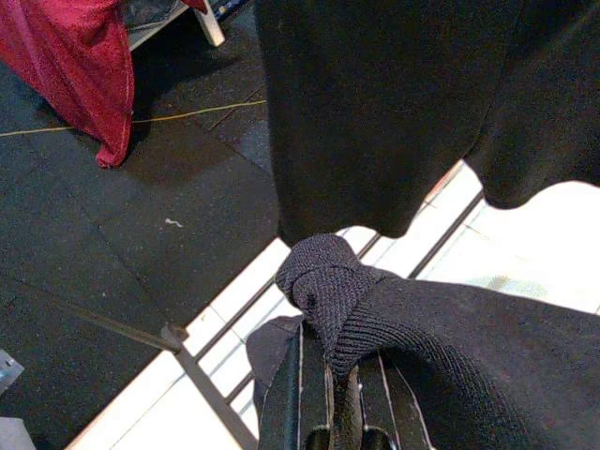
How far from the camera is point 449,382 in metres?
0.08

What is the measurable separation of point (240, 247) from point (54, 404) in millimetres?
569

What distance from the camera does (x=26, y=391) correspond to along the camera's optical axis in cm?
91.9

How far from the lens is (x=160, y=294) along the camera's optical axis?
0.98m

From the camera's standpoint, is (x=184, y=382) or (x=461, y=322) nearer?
(x=461, y=322)

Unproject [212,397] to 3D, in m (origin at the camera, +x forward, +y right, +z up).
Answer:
(0.721, -0.171, -0.323)

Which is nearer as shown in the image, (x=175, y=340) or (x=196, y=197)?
(x=175, y=340)

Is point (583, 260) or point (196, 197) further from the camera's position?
point (196, 197)

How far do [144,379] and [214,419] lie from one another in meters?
0.20

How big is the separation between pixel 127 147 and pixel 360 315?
1.35 m

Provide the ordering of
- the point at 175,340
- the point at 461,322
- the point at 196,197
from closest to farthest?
1. the point at 461,322
2. the point at 175,340
3. the point at 196,197

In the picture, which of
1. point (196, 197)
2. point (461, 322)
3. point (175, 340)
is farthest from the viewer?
point (196, 197)

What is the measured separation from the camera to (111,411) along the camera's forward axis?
881mm

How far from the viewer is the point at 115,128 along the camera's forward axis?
3.814ft

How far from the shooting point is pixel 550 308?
113mm

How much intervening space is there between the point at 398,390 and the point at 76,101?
134.5cm

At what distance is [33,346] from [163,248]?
15.98 inches

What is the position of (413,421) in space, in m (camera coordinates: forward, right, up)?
(0.070, 0.021, -0.036)

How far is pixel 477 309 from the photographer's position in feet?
0.33

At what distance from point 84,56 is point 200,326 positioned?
786 millimetres

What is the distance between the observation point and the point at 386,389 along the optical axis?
0.07 metres

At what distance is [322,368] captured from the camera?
7.9cm

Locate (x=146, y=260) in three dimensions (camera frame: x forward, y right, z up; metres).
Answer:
(1.035, -0.427, -0.088)
